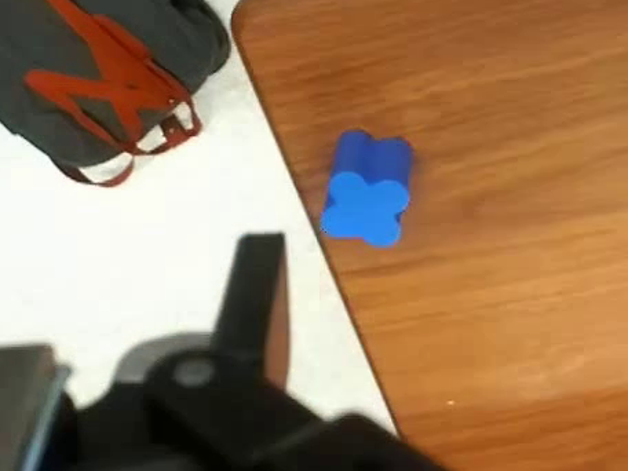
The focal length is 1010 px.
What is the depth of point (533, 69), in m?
0.46
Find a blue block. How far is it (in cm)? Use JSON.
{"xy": [369, 165], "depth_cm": 45.5}
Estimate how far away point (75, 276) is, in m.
1.45
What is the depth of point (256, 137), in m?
1.32
